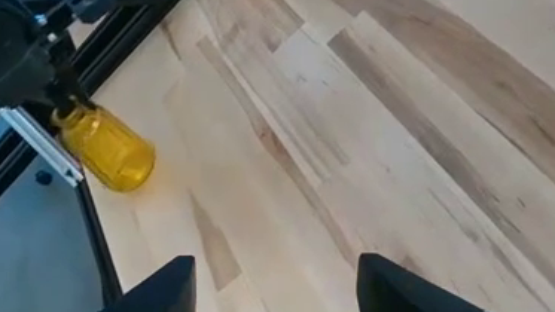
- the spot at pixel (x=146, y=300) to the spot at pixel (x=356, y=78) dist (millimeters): 381
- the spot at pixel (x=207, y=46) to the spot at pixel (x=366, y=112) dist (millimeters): 223
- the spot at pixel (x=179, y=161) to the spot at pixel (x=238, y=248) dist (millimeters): 131
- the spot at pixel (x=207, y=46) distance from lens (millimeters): 554
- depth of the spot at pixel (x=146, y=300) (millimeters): 77
